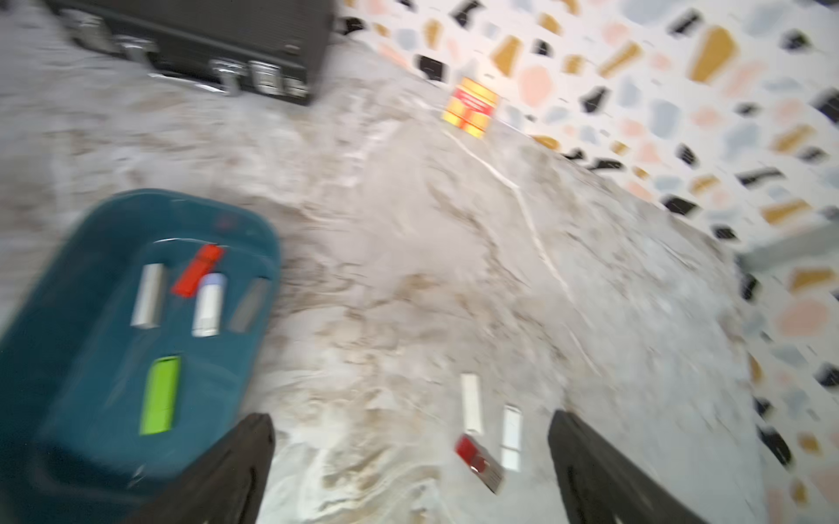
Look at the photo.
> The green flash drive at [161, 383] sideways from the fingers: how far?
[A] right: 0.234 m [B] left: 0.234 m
B
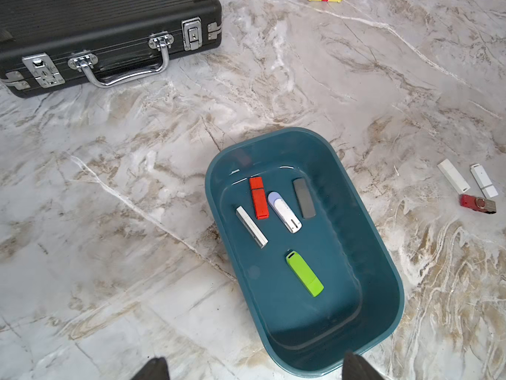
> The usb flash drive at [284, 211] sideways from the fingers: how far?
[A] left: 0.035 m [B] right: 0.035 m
B
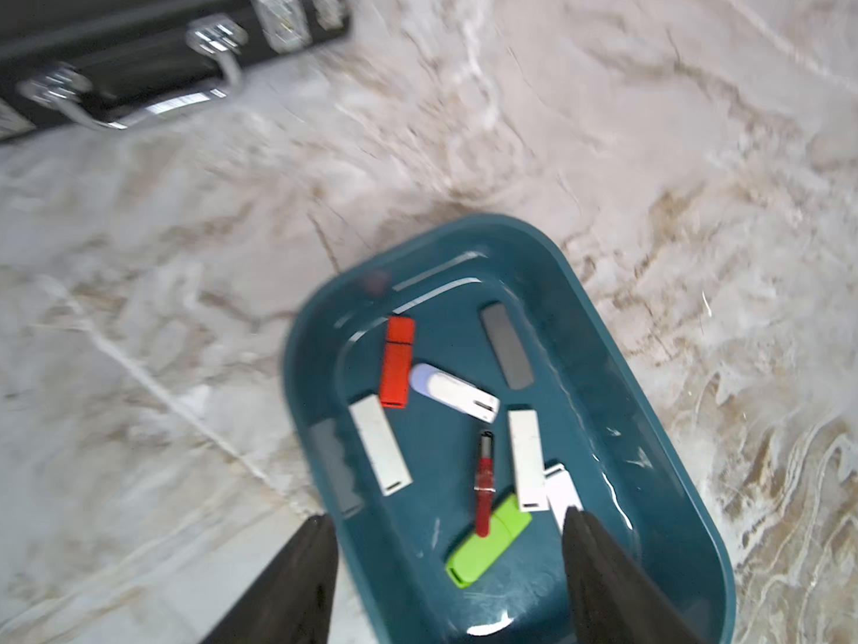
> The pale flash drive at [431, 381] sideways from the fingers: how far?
Left: 0.013 m.
